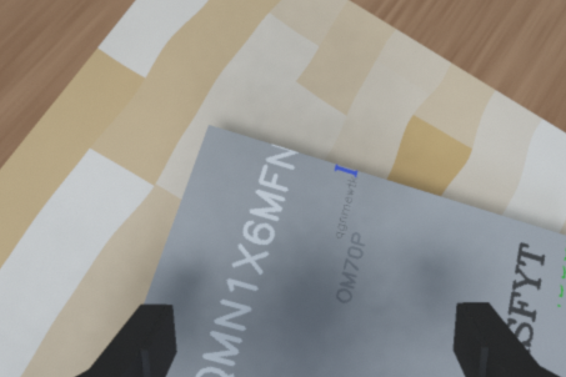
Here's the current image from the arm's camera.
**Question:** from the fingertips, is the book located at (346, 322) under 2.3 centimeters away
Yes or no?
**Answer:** no

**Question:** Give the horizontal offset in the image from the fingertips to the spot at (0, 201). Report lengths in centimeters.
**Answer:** 14.1 centimeters to the left

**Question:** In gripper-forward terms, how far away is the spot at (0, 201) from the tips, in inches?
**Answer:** 2.4 inches

